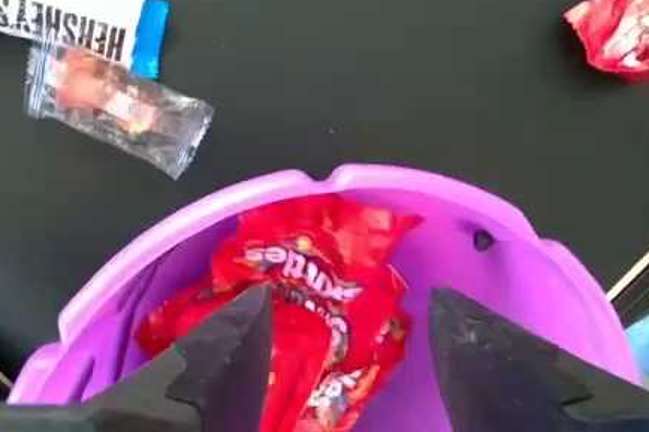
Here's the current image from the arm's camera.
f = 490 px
left or right of the gripper, the purple bucket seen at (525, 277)?
Answer: Right
Given the gripper's current pointing direction, how far ahead of the fingertips is the purple bucket in centimetres?
Answer: 3.1 cm
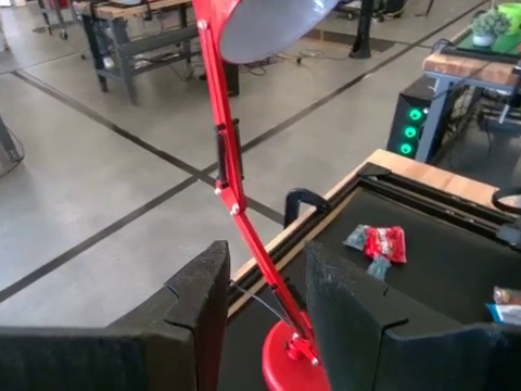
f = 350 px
Given the gripper's current pointing direction, how far ahead of the fingertips is the red lamp in centimetres?
Answer: 22.0 cm
